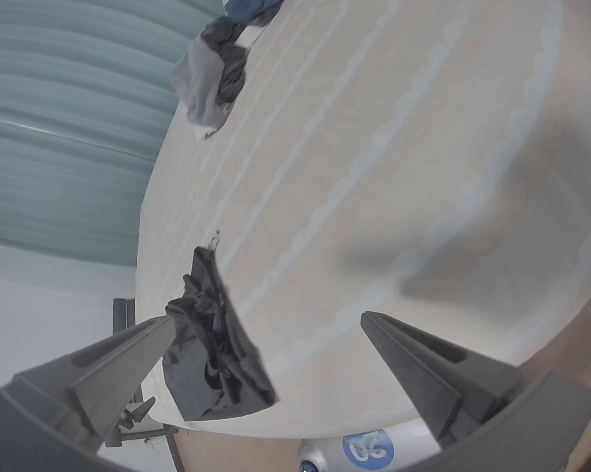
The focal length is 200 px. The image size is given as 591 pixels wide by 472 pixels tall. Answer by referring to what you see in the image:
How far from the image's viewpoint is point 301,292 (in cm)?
18.0

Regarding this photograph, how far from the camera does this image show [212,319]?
0.26 m

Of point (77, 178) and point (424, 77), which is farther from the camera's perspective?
point (77, 178)

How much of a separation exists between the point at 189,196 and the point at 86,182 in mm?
1754

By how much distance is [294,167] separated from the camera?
20.4 cm

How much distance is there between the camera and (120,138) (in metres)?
1.11

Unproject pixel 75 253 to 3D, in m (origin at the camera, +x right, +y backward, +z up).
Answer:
(-2.545, -1.574, -0.278)

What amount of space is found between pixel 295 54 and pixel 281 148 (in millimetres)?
155

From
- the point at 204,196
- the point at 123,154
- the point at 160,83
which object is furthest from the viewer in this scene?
the point at 123,154

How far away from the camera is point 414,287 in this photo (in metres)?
0.12

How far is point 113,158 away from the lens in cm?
118.7

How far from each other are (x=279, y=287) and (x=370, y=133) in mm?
160

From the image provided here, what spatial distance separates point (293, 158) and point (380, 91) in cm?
10.6

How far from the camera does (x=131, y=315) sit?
6.148 feet

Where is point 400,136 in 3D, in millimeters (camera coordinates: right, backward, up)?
(78, -133, 70)

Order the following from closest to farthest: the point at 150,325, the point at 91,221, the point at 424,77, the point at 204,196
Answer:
the point at 150,325
the point at 424,77
the point at 204,196
the point at 91,221

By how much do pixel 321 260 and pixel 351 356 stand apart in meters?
0.08

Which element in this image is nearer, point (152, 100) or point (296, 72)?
point (296, 72)

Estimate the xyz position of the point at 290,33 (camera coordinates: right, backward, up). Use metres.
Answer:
(0.005, -0.239, 0.322)

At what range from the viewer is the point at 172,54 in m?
0.89

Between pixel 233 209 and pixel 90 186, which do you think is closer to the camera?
pixel 233 209

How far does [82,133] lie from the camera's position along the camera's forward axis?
0.90 metres

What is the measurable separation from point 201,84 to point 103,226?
2244 millimetres
